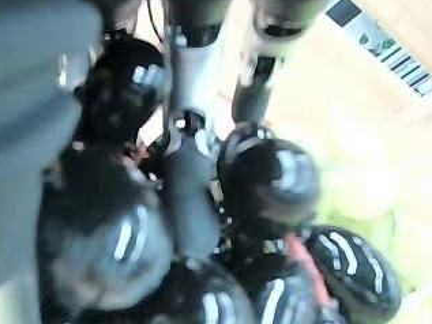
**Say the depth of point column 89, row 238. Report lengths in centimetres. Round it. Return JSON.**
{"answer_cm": 7}

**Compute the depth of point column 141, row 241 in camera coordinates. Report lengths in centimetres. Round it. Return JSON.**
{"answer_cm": 7}

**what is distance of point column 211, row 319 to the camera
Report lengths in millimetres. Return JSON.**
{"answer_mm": 71}

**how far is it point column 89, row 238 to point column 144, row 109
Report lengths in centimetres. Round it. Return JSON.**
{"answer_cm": 4}

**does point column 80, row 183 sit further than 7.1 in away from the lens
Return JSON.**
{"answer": false}

